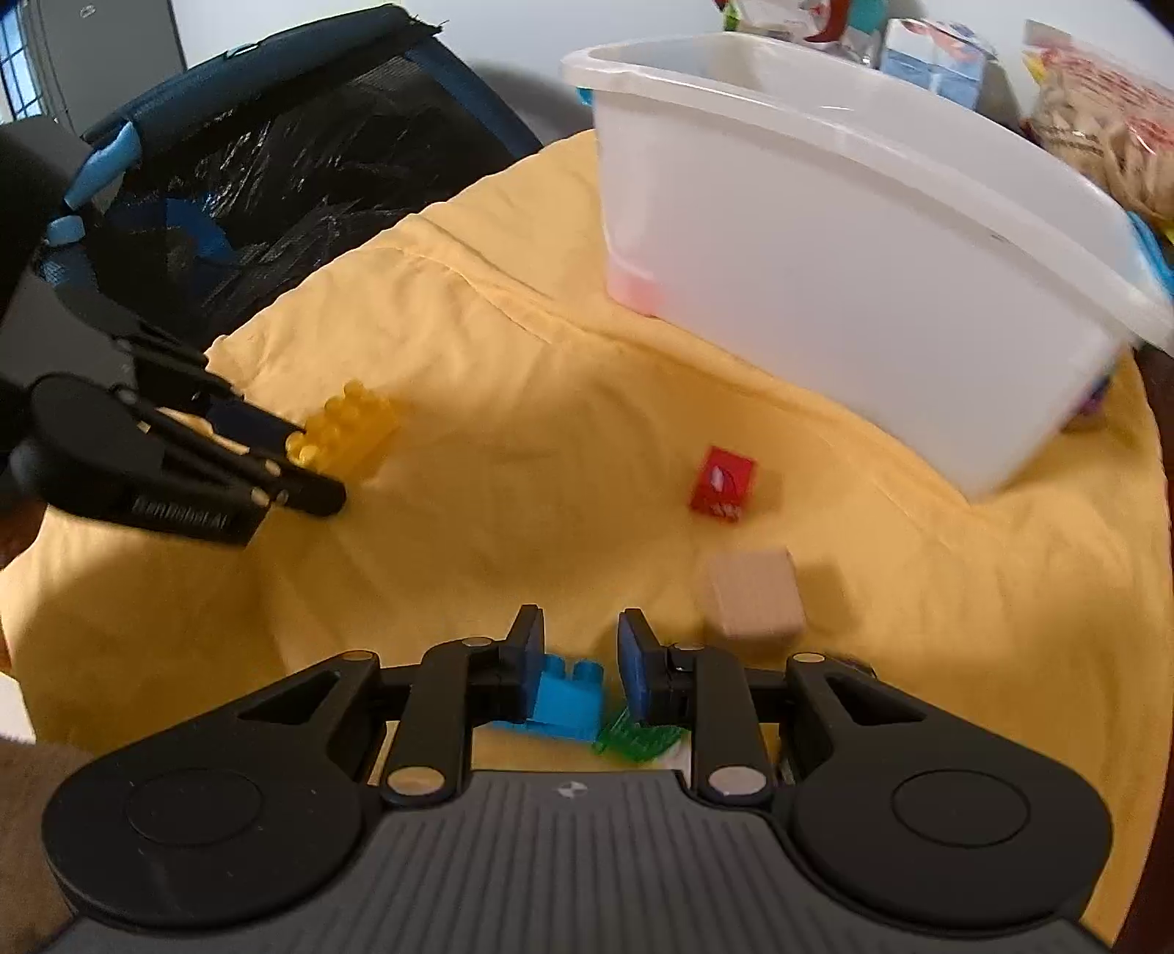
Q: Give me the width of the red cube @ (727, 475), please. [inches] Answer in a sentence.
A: The physical width of the red cube @ (727, 475) comes out to 0.8in.
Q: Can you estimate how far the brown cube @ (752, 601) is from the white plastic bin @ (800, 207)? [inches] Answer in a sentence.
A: The white plastic bin @ (800, 207) and the brown cube @ (752, 601) are 5.7in apart.
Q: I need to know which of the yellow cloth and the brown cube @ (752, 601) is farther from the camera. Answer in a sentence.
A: Of the pair the yellow cloth and the brown cube @ (752, 601), the one farther out is the yellow cloth.
